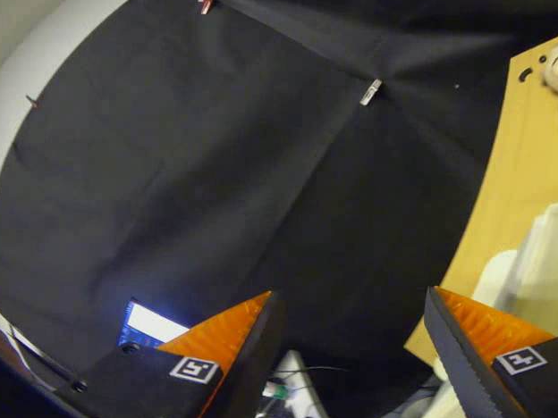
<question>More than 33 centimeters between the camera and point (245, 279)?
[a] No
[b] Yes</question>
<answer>[b] Yes</answer>
